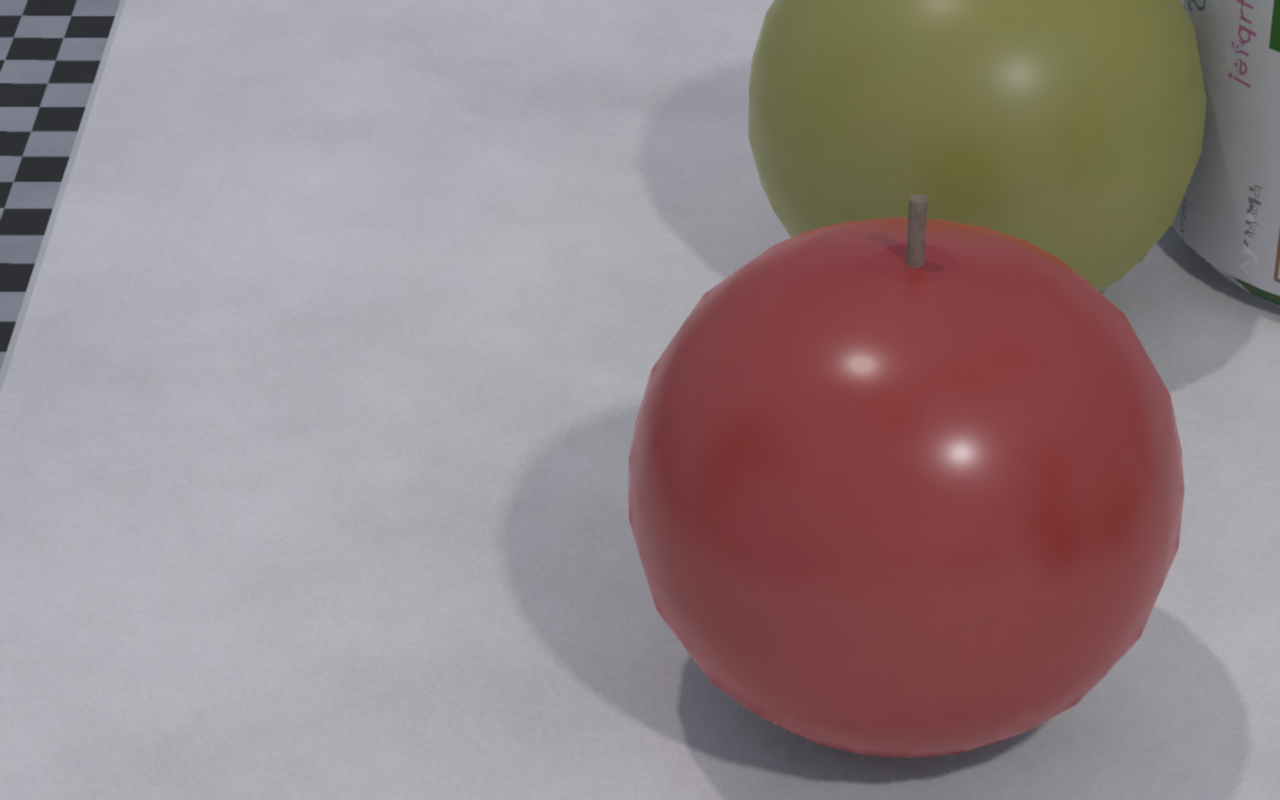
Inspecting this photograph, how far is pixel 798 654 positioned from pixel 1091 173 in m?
0.130

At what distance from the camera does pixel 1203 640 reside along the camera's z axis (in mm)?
515

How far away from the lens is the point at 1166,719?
49.8 cm

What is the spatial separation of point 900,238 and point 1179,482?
52 millimetres

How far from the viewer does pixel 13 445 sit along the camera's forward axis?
561 millimetres

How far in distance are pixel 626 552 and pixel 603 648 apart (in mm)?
26

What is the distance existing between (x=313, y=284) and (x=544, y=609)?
0.109 meters

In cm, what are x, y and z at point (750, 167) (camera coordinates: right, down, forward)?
(2.1, -4.4, 64.3)

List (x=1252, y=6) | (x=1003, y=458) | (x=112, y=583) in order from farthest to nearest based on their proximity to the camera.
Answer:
(x=1252, y=6), (x=112, y=583), (x=1003, y=458)

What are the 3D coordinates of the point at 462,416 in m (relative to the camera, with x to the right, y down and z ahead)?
(-0.030, 0.003, 0.569)

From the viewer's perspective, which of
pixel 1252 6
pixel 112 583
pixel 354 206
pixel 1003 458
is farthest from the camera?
pixel 354 206

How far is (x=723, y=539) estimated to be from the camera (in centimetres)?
45.7

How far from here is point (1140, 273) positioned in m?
0.609

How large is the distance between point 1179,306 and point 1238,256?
14 mm

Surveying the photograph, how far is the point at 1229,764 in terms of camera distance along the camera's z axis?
19.25 inches

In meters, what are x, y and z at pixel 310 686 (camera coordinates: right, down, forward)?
(-0.049, 0.043, 0.505)

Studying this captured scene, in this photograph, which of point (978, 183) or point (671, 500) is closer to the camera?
point (671, 500)

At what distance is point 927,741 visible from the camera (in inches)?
18.40

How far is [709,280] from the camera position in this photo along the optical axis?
0.607 metres

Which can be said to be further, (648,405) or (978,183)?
(978,183)

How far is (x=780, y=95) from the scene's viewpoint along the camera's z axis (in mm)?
568

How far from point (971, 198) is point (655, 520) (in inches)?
4.30

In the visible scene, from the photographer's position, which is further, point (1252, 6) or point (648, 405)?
point (1252, 6)
